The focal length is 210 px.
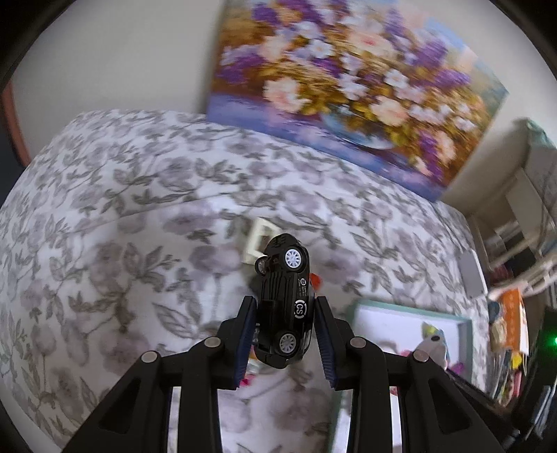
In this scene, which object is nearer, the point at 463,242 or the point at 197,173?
the point at 197,173

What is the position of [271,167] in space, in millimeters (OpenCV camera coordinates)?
(-18, -133, 348)

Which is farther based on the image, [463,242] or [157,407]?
[463,242]

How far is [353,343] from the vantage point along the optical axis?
0.074 meters

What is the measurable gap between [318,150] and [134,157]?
1.181 feet

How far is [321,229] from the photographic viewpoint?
0.309 meters

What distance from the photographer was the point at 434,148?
34.0 centimetres

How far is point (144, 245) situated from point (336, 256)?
0.258 meters

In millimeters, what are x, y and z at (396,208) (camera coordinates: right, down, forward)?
(228, -73, 379)

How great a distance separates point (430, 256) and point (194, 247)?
412 millimetres

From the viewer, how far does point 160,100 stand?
1.211 feet

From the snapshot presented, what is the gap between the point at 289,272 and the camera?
4.11 inches

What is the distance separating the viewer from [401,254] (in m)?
0.329

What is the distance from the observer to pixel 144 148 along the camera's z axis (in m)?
0.306

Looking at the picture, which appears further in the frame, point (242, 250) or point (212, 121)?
point (212, 121)

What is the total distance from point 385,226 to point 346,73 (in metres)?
0.287

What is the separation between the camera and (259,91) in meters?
0.325

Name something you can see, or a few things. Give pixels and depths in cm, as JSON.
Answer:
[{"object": "black toy car", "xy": [284, 300], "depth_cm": 10.1}]
